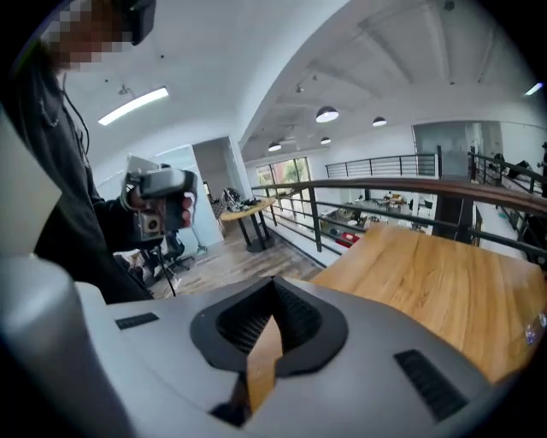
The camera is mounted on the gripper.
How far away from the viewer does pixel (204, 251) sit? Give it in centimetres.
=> That's 243.2 centimetres.
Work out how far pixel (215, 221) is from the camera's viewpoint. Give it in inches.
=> Roughly 104.1 inches.
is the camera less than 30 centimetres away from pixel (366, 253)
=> No
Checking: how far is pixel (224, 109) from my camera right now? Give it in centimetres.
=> The camera is 213.3 centimetres from pixel (224, 109).
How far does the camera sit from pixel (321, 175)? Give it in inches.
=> It's roughly 269.8 inches from the lens.
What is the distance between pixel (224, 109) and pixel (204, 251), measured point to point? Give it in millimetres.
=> They're about 2980 millimetres apart.
